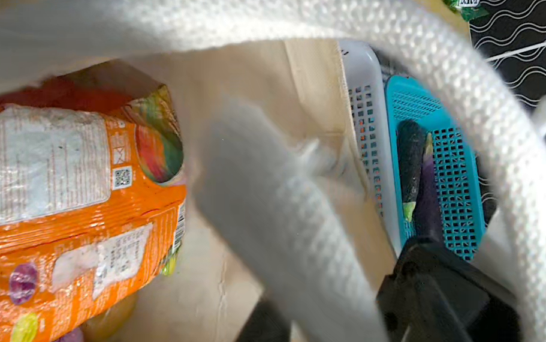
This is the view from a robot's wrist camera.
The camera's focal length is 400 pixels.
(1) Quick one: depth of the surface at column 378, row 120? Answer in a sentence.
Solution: Seen from the camera, the surface at column 378, row 120 lies at a depth of 0.519 metres.
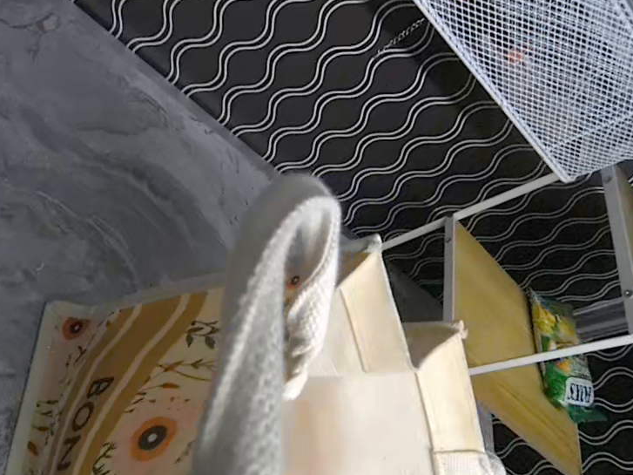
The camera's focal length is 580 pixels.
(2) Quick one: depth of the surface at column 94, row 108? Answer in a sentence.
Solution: Seen from the camera, the surface at column 94, row 108 lies at a depth of 0.585 metres.
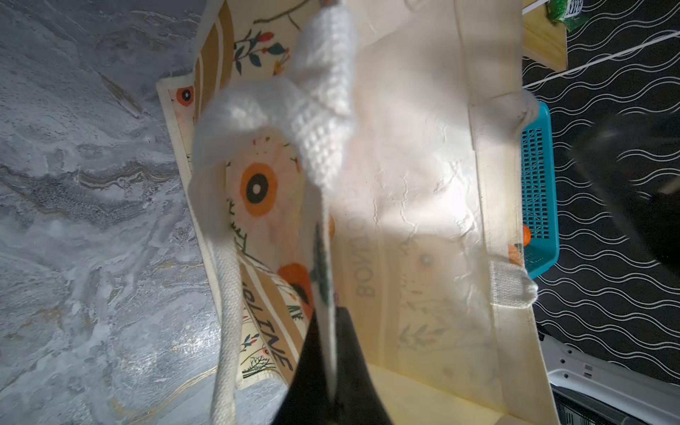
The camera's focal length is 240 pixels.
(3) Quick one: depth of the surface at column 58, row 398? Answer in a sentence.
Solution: Seen from the camera, the surface at column 58, row 398 lies at a depth of 0.230 metres.
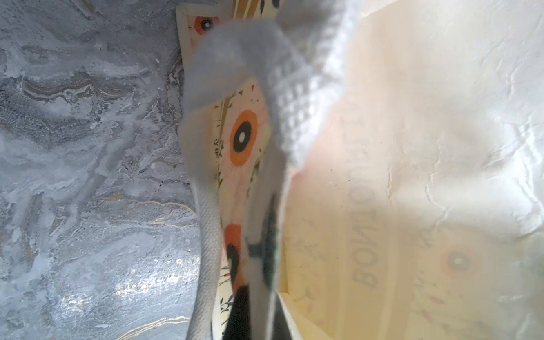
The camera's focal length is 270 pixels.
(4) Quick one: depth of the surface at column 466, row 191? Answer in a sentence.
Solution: Seen from the camera, the surface at column 466, row 191 lies at a depth of 0.235 metres.
